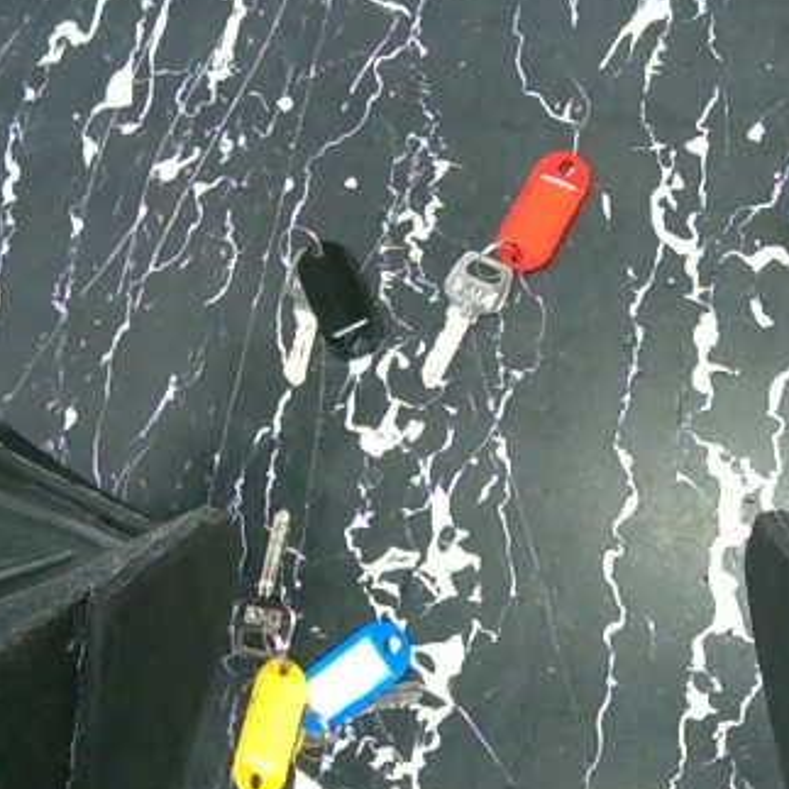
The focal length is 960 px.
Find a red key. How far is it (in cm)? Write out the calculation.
Location: (553, 196)
Opposite edges: (511, 267), (577, 155)
Apparent span = sqrt((577 - 511)^2 + (267 - 155)^2) = 130 px
Real span ≈ 4.8 cm
Depth = focal length * real span / apparent span = 960 * 4.8 / 130 = 35.4 cm
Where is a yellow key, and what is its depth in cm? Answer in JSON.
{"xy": [272, 729], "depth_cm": 33.1}
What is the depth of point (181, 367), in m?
0.38
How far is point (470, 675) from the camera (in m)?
0.33
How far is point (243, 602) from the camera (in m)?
0.35
